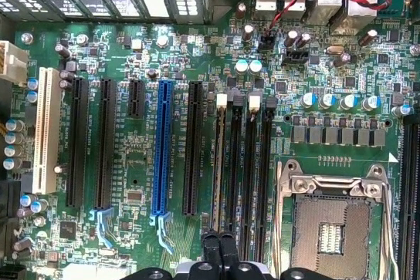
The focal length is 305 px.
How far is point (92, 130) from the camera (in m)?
0.21
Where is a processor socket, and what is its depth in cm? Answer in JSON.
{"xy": [332, 235], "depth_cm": 20.1}
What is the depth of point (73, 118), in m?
0.21
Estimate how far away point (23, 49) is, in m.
0.22
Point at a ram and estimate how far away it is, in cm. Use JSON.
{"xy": [220, 169], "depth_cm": 20.3}
